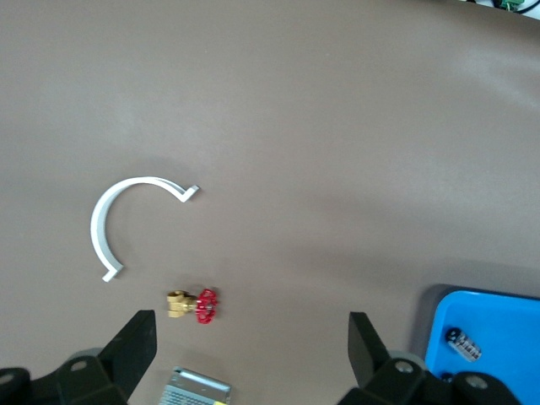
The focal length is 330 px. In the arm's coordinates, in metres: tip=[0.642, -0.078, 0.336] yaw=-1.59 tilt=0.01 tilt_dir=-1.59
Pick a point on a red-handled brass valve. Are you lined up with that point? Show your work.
Red-handled brass valve: pixel (194, 305)
Where the gripper would land: (264, 226)
Error right in the image ≈ -0.111 m
Error up in the image ≈ -0.117 m
Image right, in the arm's axes = (cos(yaw), sin(yaw)) = (cos(-1.59), sin(-1.59)) = (-0.019, -1.000)
Image up, in the arm's axes = (-sin(yaw), cos(yaw)) = (1.000, -0.019)
Move = error right * image right + error up * image up = -0.111 * (-0.019, -1.000) + (-0.117) * (1.000, -0.019) = (-0.115, 0.113) m
Target = tip + move = (0.642, -0.078) + (-0.115, 0.113) = (0.527, 0.035) m
Distance to move = sqrt((-0.115)^2 + 0.113^2) = 0.161 m
Lined up (within 0.02 m)? 0.161 >= 0.02, so no
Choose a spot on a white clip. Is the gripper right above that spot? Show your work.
White clip: pixel (99, 223)
Where the gripper would land: (264, 226)
Error right in the image ≈ -0.250 m
Error up in the image ≈ 0.013 m
Image right, in the arm's axes = (cos(yaw), sin(yaw)) = (cos(-1.59), sin(-1.59)) = (-0.019, -1.000)
Image up, in the arm's axes = (-sin(yaw), cos(yaw)) = (1.000, -0.019)
Move = error right * image right + error up * image up = -0.250 * (-0.019, -1.000) + 0.013 * (1.000, -0.019) = (0.018, 0.250) m
Target = tip + move = (0.642, -0.078) + (0.018, 0.250) = (0.660, 0.172) m
Distance to move = sqrt(0.018^2 + 0.250^2) = 0.251 m
Lined up (within 0.02 m)? 0.251 >= 0.02, so no
